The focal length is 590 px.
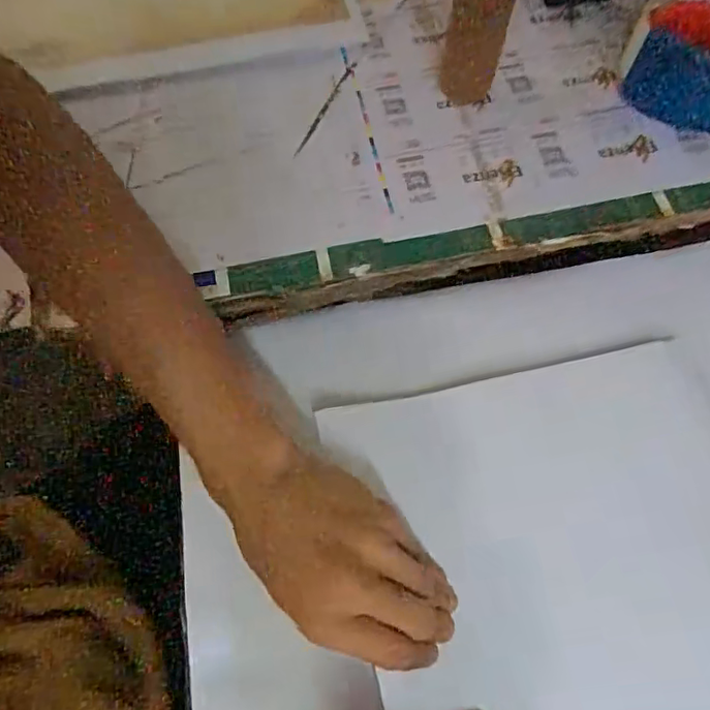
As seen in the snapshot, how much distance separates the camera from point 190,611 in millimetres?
349

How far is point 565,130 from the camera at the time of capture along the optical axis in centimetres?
44.7

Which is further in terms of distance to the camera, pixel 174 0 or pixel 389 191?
pixel 174 0

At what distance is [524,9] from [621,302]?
0.268m

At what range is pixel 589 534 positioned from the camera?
0.411 m

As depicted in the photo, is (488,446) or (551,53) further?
(551,53)

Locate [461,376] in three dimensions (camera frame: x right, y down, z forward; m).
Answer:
(0.073, 0.014, 0.415)

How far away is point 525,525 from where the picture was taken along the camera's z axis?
1.373 feet

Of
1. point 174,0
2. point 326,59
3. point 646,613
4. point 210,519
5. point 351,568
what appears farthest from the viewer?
point 174,0

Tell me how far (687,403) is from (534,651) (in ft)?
0.633

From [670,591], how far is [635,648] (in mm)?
42

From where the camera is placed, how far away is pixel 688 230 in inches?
17.00

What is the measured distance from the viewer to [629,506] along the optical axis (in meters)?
0.409

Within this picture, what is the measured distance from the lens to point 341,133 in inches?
17.43

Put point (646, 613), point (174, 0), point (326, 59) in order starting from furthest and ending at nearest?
point (174, 0), point (326, 59), point (646, 613)

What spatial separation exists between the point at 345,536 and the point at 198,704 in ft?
0.471

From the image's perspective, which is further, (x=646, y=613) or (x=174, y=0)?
(x=174, y=0)

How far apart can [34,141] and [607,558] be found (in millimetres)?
427

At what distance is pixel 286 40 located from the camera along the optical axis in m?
0.490

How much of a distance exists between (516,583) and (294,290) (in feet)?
0.816

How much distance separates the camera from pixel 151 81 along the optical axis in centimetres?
47.2

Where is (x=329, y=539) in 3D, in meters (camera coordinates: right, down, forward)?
(-0.013, 0.089, 0.291)

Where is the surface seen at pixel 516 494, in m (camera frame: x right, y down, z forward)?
(0.111, 0.095, 0.420)
